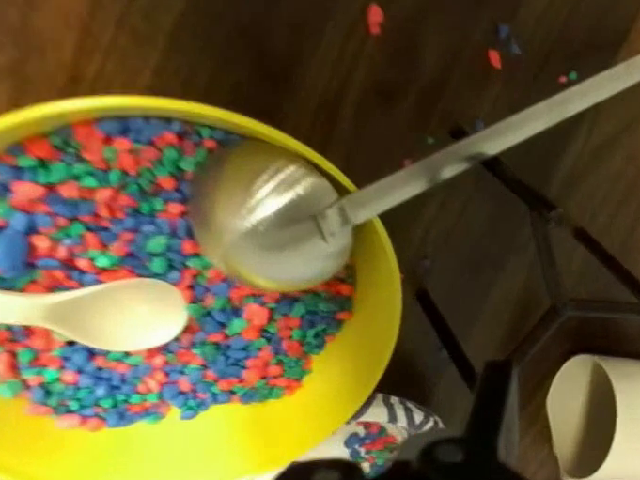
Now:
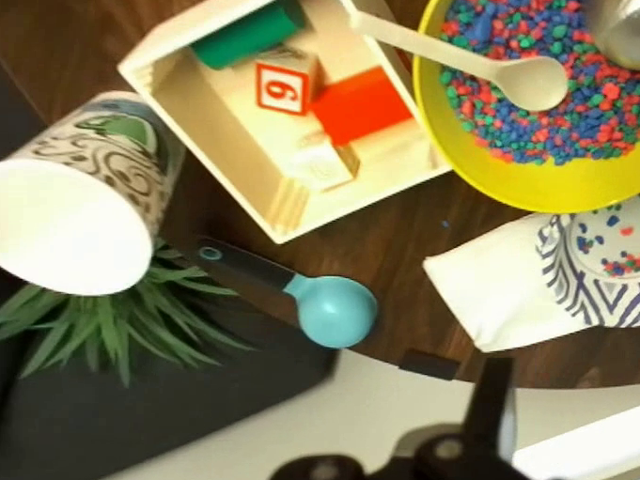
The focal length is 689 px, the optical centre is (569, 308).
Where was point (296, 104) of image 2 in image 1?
out of view
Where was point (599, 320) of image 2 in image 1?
out of view
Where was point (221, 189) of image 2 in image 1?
out of view
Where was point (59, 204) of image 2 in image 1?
out of view
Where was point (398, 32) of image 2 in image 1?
out of view
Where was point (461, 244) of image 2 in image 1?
out of view
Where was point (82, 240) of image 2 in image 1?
out of view
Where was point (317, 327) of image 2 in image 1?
out of view
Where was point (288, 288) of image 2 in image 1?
out of view
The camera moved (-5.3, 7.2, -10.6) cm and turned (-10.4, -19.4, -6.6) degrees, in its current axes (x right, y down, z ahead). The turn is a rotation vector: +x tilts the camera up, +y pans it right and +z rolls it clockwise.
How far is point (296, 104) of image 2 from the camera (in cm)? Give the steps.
In image 1: out of view, so can't triangulate
Depth: about 42.3 cm
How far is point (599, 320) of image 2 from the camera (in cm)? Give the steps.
In image 1: out of view, so can't triangulate
Depth: about 55.8 cm
